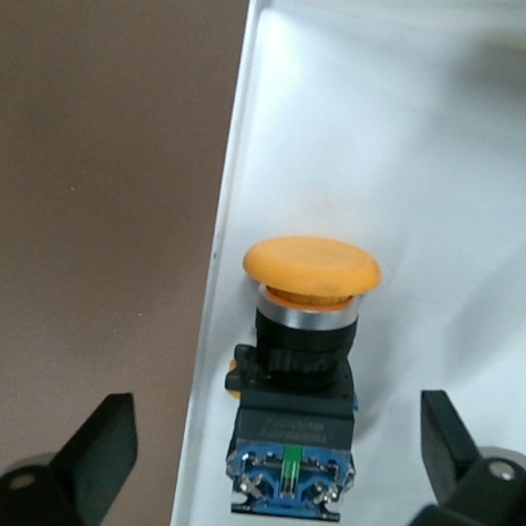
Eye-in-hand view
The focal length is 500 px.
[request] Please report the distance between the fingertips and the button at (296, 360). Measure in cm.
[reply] 3.3 cm
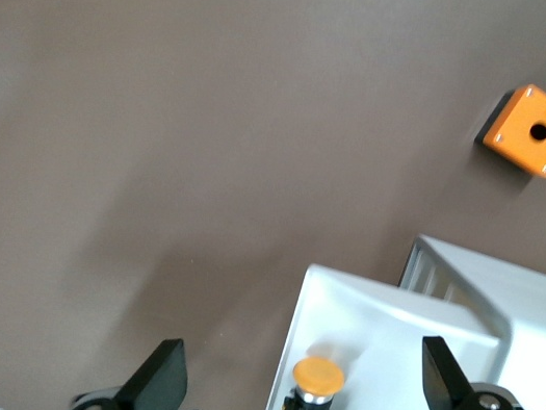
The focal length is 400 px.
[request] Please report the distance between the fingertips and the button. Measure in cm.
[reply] 15.2 cm
